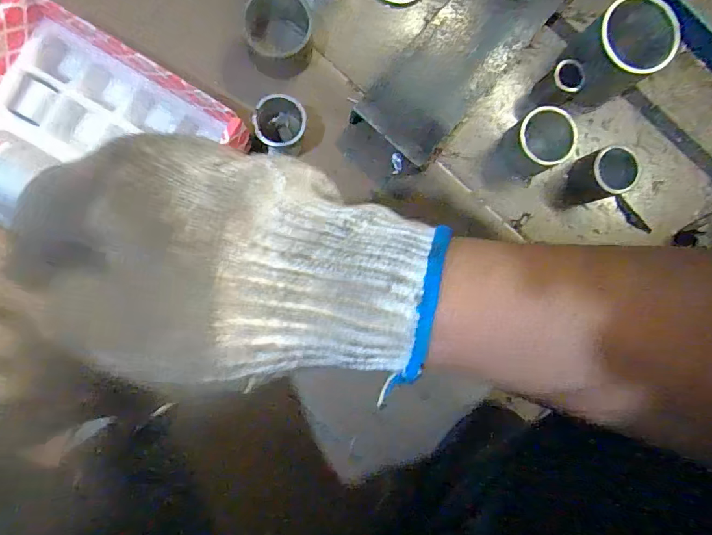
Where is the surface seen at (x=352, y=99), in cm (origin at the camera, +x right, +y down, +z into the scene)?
(-0.5, -19.8, 54.3)

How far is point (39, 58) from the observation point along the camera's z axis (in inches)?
18.95

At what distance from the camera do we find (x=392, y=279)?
0.125 metres

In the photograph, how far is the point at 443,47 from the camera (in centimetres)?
53.4

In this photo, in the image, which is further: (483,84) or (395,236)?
(483,84)

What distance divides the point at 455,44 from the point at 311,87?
0.576 feet

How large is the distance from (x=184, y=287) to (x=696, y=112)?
0.749 meters

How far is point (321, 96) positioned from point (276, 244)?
461mm

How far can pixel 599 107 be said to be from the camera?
24.15 inches

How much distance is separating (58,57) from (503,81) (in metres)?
0.523

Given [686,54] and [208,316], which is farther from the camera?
[686,54]

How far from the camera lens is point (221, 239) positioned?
12.2 centimetres

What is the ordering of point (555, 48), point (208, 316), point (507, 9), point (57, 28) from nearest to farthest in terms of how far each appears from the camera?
point (208, 316), point (57, 28), point (507, 9), point (555, 48)

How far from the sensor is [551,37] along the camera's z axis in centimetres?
59.9

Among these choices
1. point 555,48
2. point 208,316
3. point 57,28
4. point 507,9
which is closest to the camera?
point 208,316

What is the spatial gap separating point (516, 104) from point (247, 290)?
0.577 m

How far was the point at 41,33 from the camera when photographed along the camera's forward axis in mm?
470

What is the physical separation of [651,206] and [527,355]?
629 mm

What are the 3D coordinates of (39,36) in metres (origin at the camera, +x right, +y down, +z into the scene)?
(-0.324, -0.236, 0.470)

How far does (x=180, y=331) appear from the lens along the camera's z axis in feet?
0.386

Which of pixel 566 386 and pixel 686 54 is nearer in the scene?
pixel 566 386

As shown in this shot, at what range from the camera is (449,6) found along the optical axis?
0.538 metres

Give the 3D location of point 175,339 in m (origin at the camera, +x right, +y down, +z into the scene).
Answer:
(-0.046, 0.018, 0.118)
